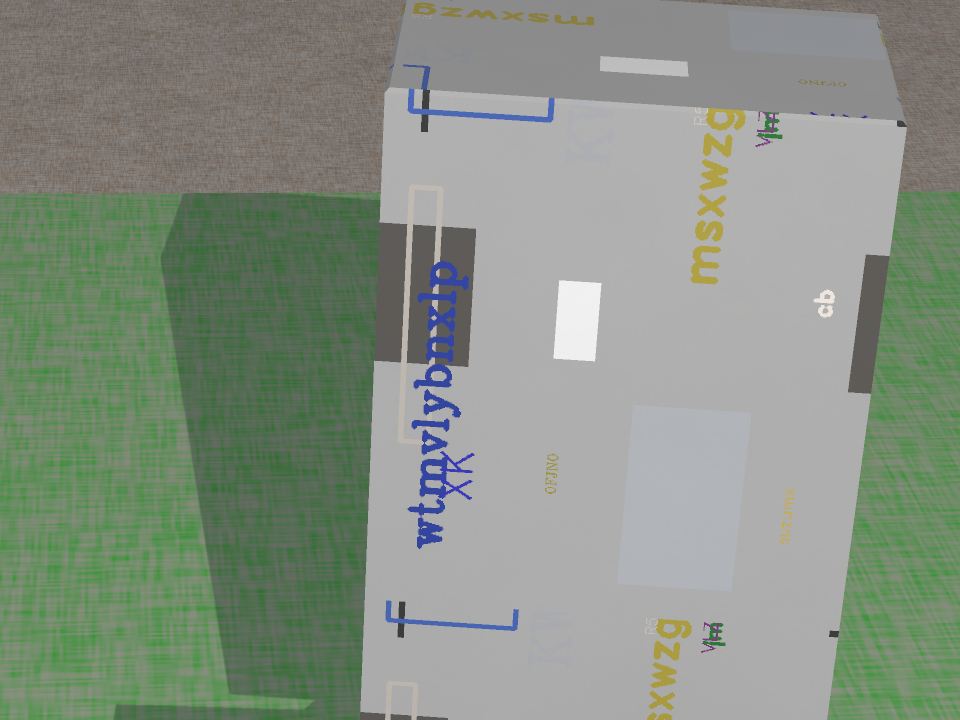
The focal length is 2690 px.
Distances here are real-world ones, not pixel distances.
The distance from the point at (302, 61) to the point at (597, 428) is 329.1 centimeters.
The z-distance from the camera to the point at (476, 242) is 52.6 centimeters.
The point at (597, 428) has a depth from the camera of 54.3 centimeters.
